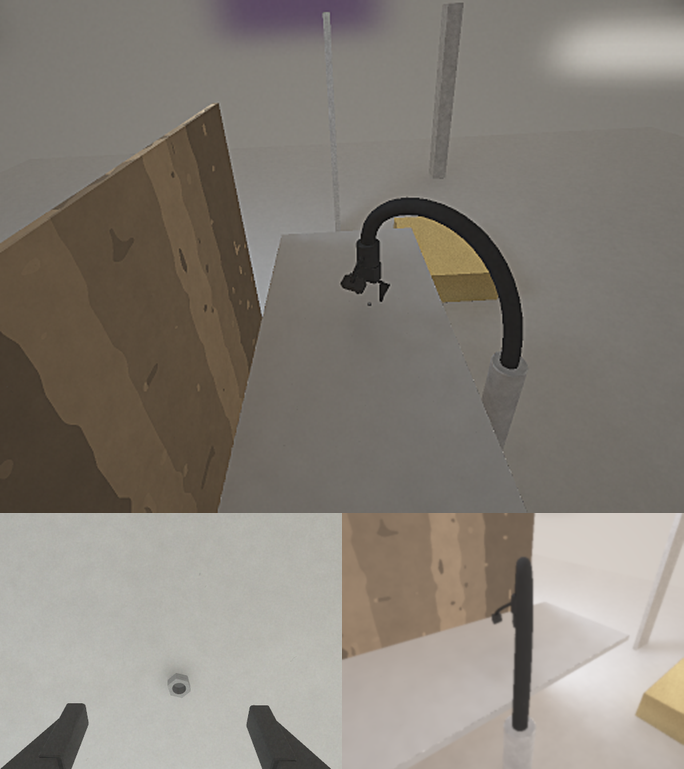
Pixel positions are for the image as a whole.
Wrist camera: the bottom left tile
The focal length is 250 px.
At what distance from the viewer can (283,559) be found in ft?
0.422

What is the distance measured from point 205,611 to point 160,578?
3.0 centimetres

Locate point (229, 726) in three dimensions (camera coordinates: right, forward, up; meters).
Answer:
(0.040, 0.176, -0.059)

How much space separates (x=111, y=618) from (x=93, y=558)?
3.3 cm

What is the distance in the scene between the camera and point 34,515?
0.122 metres

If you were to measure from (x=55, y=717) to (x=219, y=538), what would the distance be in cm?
15.6

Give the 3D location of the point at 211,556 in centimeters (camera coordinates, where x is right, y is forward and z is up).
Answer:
(2.0, 12.9, 4.3)

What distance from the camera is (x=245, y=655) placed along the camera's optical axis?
153mm

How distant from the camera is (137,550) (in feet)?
0.420

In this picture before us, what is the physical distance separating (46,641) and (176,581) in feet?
0.282

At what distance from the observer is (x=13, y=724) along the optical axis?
180 mm

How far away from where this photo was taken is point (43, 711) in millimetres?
174

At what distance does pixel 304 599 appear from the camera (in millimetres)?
137

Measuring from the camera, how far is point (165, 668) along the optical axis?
0.157 m
